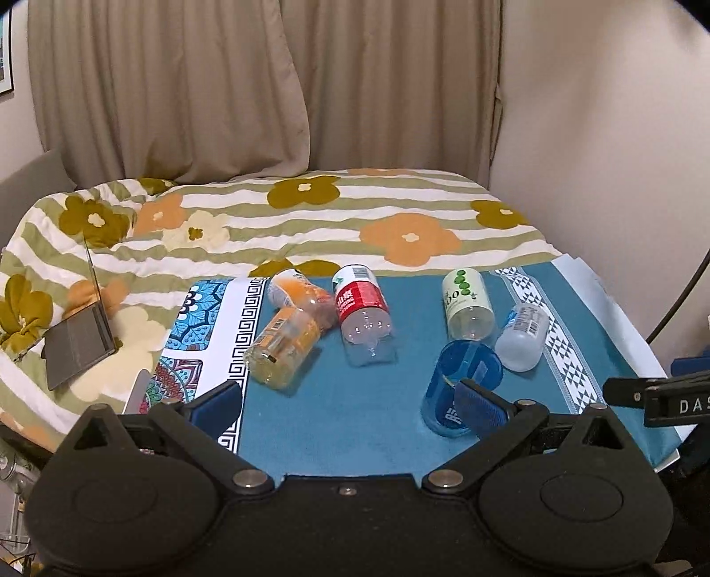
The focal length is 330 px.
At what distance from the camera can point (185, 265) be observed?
83.7cm

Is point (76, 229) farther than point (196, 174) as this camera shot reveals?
No

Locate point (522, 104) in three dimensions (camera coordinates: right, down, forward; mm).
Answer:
(707, -829, 1031)

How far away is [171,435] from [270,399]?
0.940ft

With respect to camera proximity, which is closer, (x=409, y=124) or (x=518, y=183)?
(x=518, y=183)

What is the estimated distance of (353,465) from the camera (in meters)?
0.30

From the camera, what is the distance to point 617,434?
0.07m

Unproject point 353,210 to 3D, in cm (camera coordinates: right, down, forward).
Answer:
(1.3, -31.3, 103.6)

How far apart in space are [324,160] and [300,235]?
25.28 inches

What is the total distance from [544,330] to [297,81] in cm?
119.4

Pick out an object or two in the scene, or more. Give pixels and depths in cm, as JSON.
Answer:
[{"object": "red-labelled bottle", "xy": [362, 311], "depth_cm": 37.1}, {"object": "blue cup", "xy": [439, 396], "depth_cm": 28.6}, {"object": "white barcode bottle", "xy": [524, 340], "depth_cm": 34.0}, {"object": "green-dotted white bottle", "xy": [468, 306], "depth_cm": 37.3}, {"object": "patterned white-and-blue mat", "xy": [217, 330], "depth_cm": 42.3}, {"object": "teal cloth", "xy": [337, 426], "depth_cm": 32.7}]

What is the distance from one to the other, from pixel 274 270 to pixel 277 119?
758mm

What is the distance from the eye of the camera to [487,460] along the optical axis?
2.60 inches

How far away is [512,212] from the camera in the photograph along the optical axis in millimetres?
1033

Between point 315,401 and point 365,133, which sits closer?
point 315,401

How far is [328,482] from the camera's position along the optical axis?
0.06m

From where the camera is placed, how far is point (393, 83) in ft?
3.88

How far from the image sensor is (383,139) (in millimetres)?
1358
